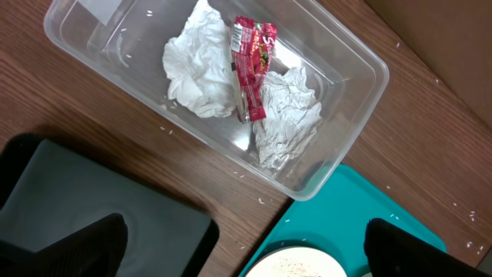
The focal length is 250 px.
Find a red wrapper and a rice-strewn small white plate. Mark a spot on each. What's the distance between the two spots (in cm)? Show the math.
Red wrapper: pixel (254, 38), depth ~ 32.5 cm
Rice-strewn small white plate: pixel (296, 261), depth ~ 39.0 cm
Difference in the image plane ~ 33.1 cm
Depth difference = 39.0 - 32.5 = 6.5 cm
Distance = sqrt(difference in the image plane**2 + depth difference**2) = sqrt(33.1**2 + 6.5**2) = 33.7 cm
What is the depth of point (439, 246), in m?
0.433
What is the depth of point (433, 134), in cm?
42.8
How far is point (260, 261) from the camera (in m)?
0.374
